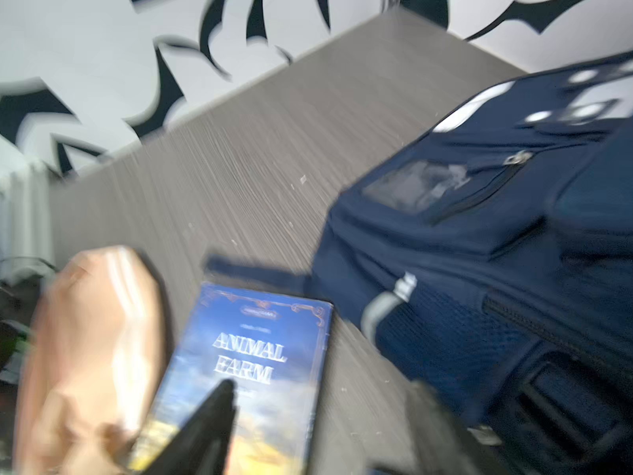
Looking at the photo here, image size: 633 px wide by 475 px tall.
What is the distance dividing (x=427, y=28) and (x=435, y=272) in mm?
523

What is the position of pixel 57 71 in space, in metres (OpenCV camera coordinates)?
(-0.384, -0.233, 0.411)

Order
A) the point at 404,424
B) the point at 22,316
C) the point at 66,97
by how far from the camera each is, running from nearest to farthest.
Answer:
the point at 404,424 → the point at 22,316 → the point at 66,97

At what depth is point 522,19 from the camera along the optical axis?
39.9 cm

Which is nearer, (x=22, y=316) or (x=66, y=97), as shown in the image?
(x=22, y=316)

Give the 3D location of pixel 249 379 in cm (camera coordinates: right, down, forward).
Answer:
(-6.1, 12.2, 24.5)

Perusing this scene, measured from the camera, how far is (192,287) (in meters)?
0.314

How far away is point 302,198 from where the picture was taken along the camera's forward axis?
34.8 centimetres

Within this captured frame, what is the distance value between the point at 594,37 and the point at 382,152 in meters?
0.312

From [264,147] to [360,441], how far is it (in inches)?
14.28

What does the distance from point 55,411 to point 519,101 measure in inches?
21.23

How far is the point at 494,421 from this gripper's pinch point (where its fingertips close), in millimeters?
104

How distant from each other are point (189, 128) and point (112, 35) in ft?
0.502

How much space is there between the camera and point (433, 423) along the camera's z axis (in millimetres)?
76

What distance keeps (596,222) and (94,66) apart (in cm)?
61.9

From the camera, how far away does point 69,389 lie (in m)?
0.248

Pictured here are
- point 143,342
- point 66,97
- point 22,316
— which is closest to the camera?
point 143,342

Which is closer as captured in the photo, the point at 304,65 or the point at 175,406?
the point at 175,406

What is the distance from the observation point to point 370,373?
0.792 ft

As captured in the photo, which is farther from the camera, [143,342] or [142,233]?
[142,233]

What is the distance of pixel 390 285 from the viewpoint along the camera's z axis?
203 millimetres

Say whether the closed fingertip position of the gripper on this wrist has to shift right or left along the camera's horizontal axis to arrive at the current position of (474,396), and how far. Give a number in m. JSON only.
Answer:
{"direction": "right", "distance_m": 0.081}

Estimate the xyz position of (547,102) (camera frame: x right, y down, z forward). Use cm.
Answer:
(24.3, -13.3, 27.2)

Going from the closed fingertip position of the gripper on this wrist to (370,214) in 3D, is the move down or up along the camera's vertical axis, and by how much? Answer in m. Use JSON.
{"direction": "up", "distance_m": 0.070}

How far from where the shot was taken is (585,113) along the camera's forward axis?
23.4 centimetres

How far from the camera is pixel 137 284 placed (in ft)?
1.006

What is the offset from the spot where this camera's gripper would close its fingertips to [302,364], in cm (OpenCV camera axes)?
(-1.5, 5.7, 14.8)
